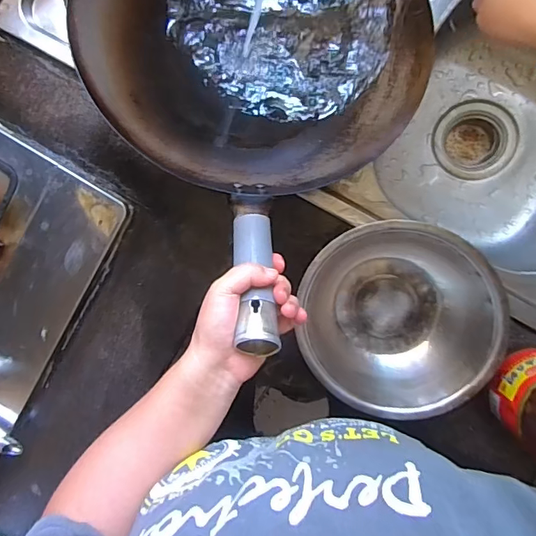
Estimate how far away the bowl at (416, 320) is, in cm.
49.3
